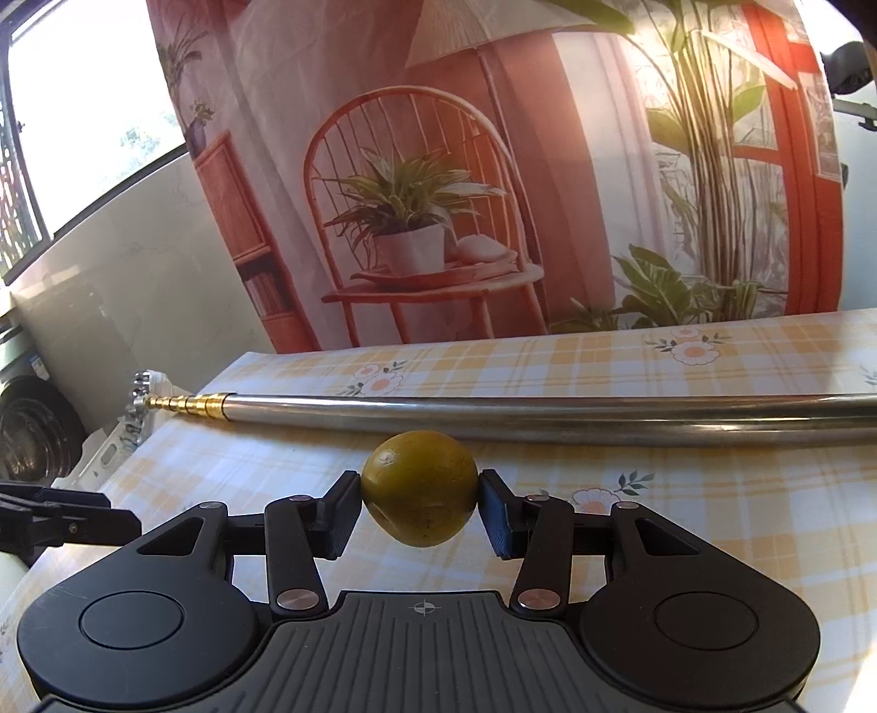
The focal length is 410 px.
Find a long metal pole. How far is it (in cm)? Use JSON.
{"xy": [677, 422], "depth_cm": 18.6}
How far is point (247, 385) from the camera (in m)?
0.483
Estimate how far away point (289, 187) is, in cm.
71.7
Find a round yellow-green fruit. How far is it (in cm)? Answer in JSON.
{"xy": [421, 476], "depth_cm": 12.7}
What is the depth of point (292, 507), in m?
0.092
